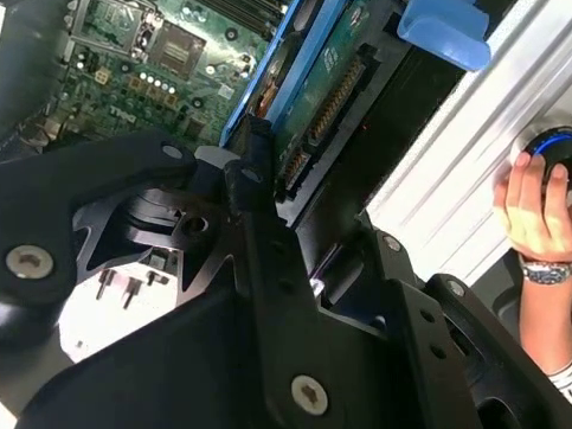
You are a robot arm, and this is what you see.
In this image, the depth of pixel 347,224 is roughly 0.13 m.
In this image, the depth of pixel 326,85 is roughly 0.12 m.
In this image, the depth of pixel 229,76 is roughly 0.44 m.
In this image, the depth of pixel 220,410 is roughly 0.07 m.
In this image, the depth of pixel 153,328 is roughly 0.07 m.
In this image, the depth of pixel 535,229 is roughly 0.49 m.
